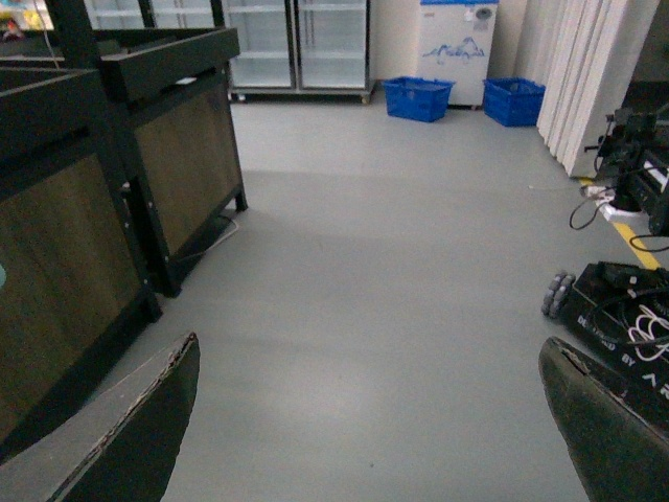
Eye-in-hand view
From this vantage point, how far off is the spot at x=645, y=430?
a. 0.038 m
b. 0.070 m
b
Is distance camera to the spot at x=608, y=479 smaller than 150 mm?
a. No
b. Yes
b
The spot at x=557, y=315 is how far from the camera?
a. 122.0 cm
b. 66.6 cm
a
